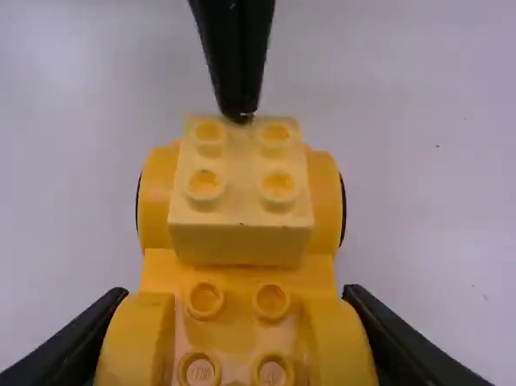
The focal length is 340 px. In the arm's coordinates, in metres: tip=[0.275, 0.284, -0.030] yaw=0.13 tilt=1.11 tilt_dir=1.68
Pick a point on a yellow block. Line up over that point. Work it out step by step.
Yellow block: pixel (240, 197)
Going straight down, the gripper lands at: (239, 306)
Gap right in the picture ≈ -0.001 m
Gap up in the picture ≈ 0.014 m
Picture right, in the arm's axes = (cos(yaw), sin(yaw)) = (cos(0.13), sin(0.13)) = (0.992, 0.130)
Picture up, in the arm's axes = (-sin(yaw), cos(yaw)) = (-0.130, 0.992)
Move = gap right * picture right + gap up * picture up = -0.001 * (0.992, 0.130) + 0.014 * (-0.130, 0.992) = (-0.003, 0.014) m
New position = tip + move = (0.275, 0.284) + (-0.003, 0.014) = (0.272, 0.298) m
Distance to move = sqrt((-0.003)^2 + 0.014^2) = 0.014 m
Lined up before moving (within 0.02 m)? 0.014 < 0.02, so yes
